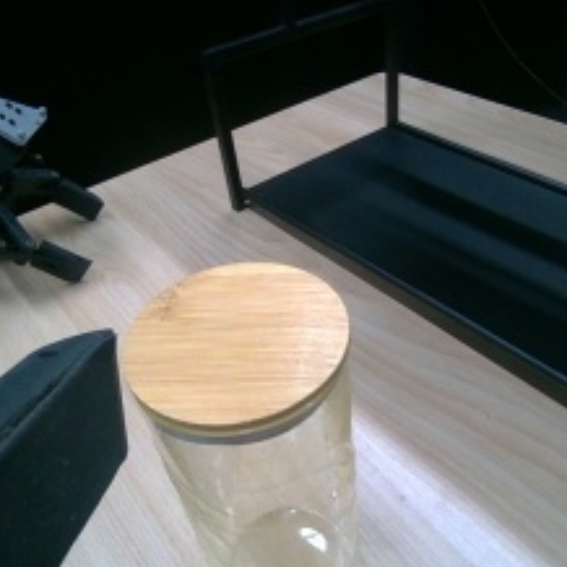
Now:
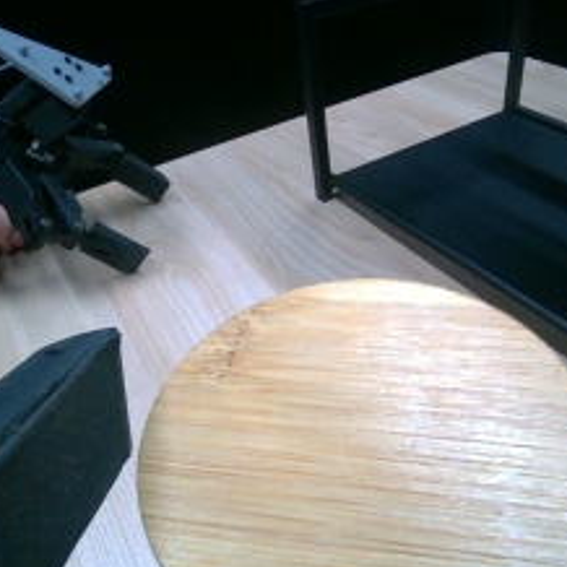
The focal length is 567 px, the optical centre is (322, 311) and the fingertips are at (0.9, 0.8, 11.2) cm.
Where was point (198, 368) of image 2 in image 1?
[139, 322]
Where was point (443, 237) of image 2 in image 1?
[336, 237]
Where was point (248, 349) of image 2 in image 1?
[178, 305]
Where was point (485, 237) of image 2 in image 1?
[370, 235]
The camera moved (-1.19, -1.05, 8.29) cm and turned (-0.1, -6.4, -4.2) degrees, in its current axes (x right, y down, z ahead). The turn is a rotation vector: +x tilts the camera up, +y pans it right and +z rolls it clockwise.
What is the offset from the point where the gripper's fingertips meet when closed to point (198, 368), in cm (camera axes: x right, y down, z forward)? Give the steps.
Same point in image 1: (139, 322)
Lens distortion: small
Corrected for the turn = (139, 322) rotated by (0.1, 6.4, 4.2) degrees = (206, 310)
Shift in y = 310 - 368 = -58 px
Pixels from centre = 310 - 311 = -1 px
Depth = (focal length × move down - pixels from centre × move ahead) / shift = (567 × (-1.05) - (-1) × 8.29) / (-58) = (-595.35 - (-8.29)) / (-58) = -587.06 / (-58) = 10.1 cm
Right of the camera = (x - centre x) × depth / focal length = (198 - 322) × 10.1 / 567 = -2.2 cm
Down from the camera = (y - centre y) × depth / focal length = (368 - 311) × 10.1 / 567 = 1.0 cm
Offset = (right, down, depth) - fingertips = (-2.2, 1.0, 10.1) - (0.9, 0.8, 11.2) = (-3.1, 0.2, -1.1) cm
Between the fingers? maybe
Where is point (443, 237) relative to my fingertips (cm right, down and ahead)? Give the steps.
Same point in image 1: (336, 237)
Lens distortion: small
Corrected for the turn = (336, 237) rotated by (0.1, 6.4, 4.2) degrees = (405, 239)
Shift in x = 405 - 443 = -38 px
Pixels from centre = 405 - 322 = 83 px
Depth = (focal length × move right - pixels from centre × move ahead) / shift = (567 × (-1.19) - 83 × 8.29) / (-38) = (-674.73 - 688.07) / (-38) = -1362.8 / (-38) = 35.9 cm
Right of the camera = (x - centre x) × depth / focal length = (443 - 322) × 35.9 / 567 = 7.7 cm
Down from the camera = (y - centre y) × depth / focal length = (237 - 311) × 35.9 / 567 = -4.7 cm
Offset = (right, down, depth) - fingertips = (7.7, -4.7, 35.9) - (0.9, 0.8, 11.2) = (6.8, -5.5, 24.7) cm
Between the fingers? no
